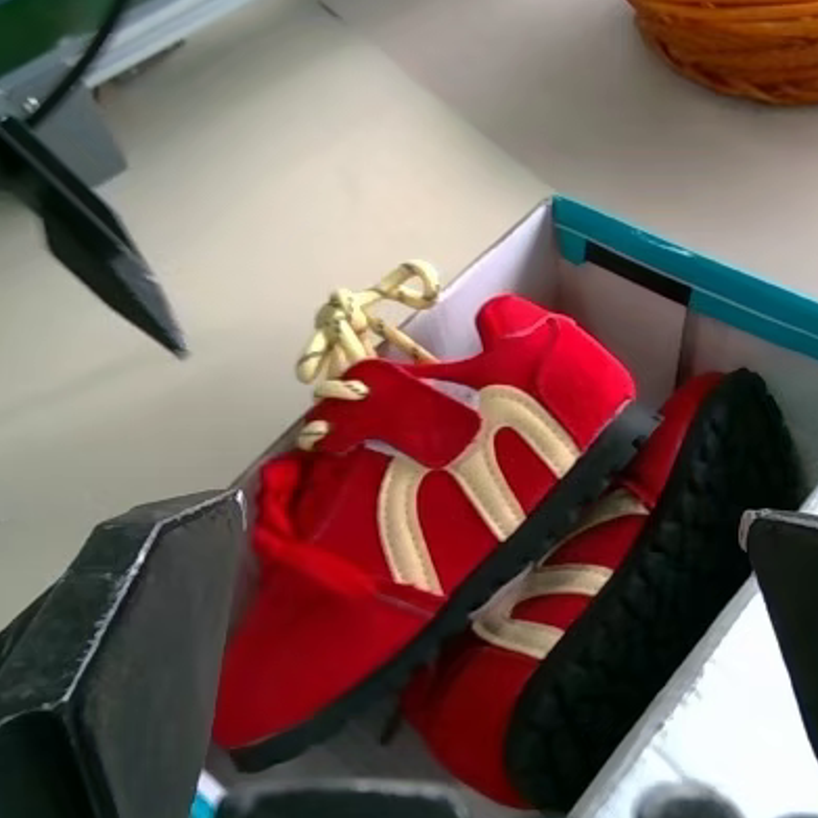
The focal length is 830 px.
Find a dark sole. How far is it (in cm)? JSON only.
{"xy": [683, 570], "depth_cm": 23.6}
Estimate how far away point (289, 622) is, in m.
0.230
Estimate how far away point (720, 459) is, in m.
0.246
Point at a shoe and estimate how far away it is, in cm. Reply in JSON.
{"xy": [565, 657], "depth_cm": 22.4}
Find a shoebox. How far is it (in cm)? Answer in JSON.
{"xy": [668, 308], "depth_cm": 27.3}
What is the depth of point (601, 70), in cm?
44.7
